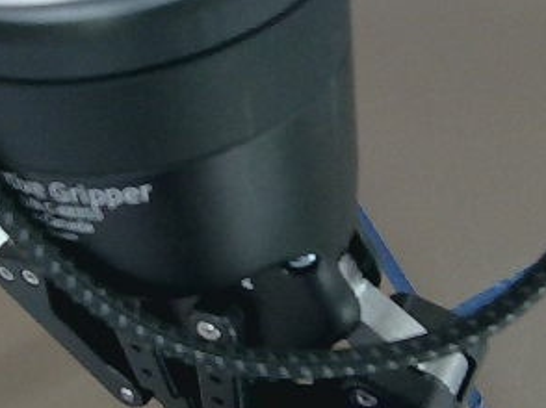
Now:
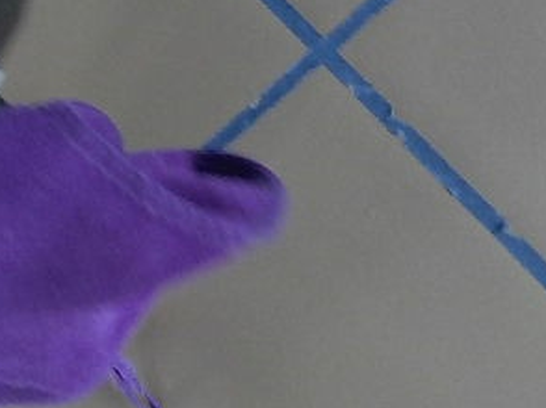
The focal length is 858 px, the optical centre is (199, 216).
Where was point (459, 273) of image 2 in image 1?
out of view
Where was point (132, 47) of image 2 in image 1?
hidden
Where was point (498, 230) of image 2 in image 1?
out of view
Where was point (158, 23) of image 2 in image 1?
hidden
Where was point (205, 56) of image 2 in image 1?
hidden
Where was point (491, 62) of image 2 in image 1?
out of view
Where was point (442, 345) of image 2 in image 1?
out of view
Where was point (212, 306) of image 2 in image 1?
out of view
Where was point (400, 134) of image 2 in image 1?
out of view
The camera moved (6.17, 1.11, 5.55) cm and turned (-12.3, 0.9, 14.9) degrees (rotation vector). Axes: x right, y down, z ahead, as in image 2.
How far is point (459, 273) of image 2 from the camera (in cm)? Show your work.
In image 1: out of view, so can't triangulate
Depth ~ 42.5 cm
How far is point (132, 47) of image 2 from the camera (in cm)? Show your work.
In image 1: hidden, so can't triangulate
Depth ~ 45.9 cm
